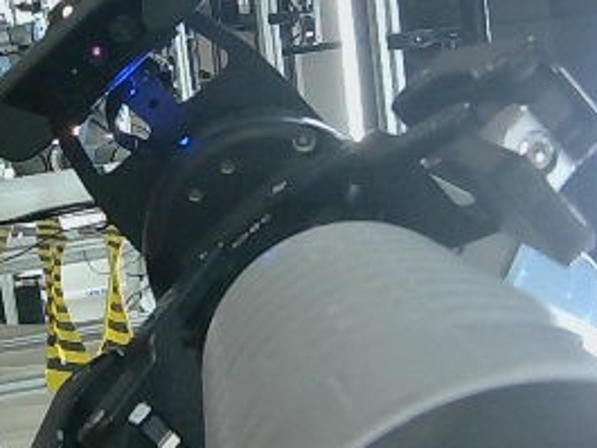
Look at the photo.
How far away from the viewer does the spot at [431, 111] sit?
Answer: I'd say 25.0cm.
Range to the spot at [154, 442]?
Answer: 24.6cm.
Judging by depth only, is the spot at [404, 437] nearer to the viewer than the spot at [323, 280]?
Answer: no
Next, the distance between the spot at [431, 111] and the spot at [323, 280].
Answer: Around 8.4cm, point to point.
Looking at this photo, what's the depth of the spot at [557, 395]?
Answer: Looks like 19.4cm.
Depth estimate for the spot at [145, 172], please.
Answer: It's roughly 32.4cm from the lens.
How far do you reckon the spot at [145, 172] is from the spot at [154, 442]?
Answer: roughly 10.4cm
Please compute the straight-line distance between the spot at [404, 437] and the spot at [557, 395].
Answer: I get 3.1cm.
